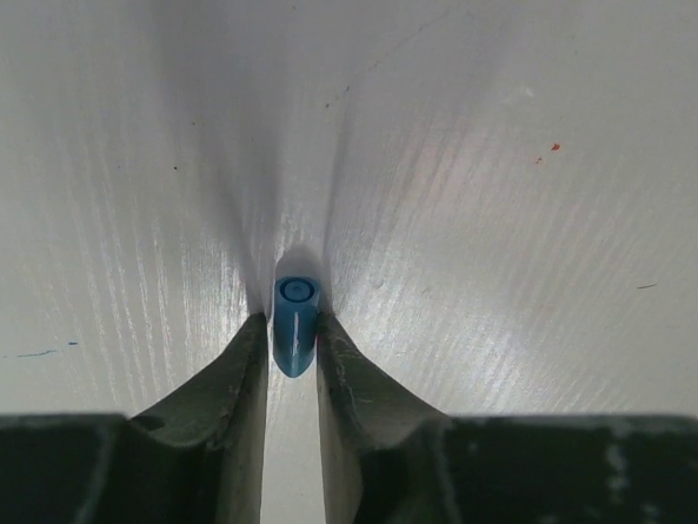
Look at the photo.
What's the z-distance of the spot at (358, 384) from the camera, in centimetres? 9.1 centimetres.
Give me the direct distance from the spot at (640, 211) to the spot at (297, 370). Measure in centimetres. 10.0 centimetres.
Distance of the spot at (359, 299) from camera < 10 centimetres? No.
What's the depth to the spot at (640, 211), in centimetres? 13.2 centimetres.
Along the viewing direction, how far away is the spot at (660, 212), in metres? 0.132 metres.
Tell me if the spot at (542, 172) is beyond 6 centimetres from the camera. Yes.
